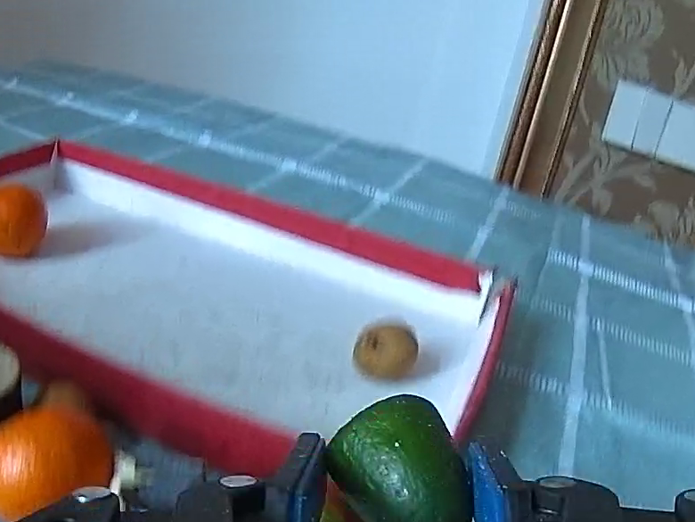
the small brown fruit at pixel x=385, y=351 width, estimated (cm):
3
